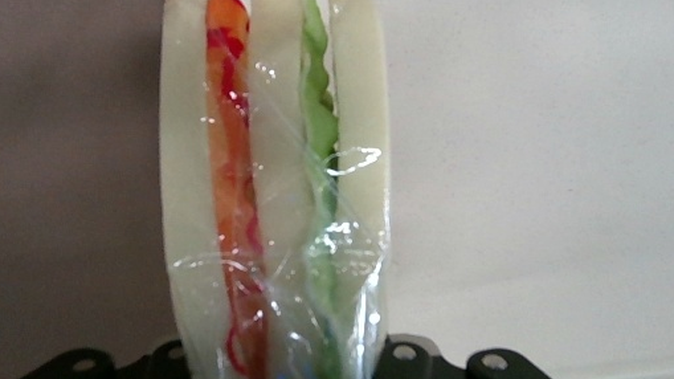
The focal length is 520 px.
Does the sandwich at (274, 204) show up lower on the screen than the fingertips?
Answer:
no
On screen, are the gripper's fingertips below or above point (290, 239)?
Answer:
below
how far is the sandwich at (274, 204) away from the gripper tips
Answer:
3.1 in
